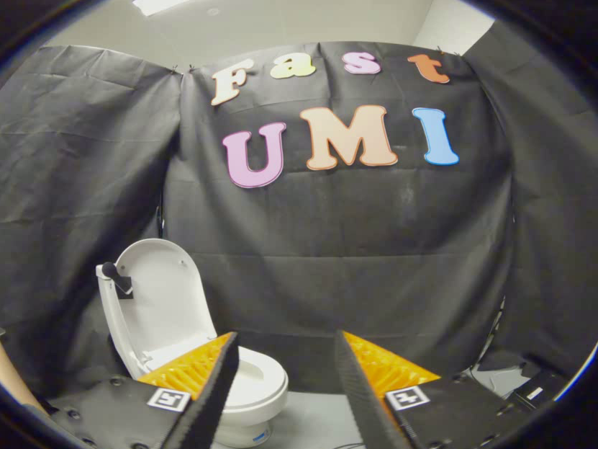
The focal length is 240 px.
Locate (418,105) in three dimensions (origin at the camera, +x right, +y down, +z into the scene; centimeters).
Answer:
(49.1, -57.7, 76.7)

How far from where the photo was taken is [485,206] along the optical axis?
0.713m

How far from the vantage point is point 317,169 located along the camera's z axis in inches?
33.35

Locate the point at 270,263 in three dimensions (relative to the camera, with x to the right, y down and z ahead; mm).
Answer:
(-111, 171, 895)

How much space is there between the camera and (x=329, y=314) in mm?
831

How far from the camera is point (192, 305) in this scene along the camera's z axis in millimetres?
707

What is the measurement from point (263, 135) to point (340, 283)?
2.416ft

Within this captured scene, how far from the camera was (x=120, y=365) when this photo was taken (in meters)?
0.544

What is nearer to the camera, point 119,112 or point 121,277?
point 121,277

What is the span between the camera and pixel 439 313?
734 mm

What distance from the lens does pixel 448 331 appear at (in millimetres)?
710

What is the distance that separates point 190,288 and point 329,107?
936 mm

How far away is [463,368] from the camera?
65.9cm

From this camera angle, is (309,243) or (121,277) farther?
(309,243)

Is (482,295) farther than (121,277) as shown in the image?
Yes

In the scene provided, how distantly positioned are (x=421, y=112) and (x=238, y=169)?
0.815m

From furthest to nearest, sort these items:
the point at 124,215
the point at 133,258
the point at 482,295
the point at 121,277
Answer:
the point at 124,215, the point at 482,295, the point at 133,258, the point at 121,277

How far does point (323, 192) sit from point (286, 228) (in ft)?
0.693

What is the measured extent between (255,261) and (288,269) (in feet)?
0.456

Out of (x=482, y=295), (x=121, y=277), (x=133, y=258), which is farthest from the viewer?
(x=482, y=295)

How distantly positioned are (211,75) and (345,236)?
1191 millimetres

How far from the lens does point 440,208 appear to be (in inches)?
29.89

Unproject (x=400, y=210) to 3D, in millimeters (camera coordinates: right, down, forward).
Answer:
(363, -62, 791)
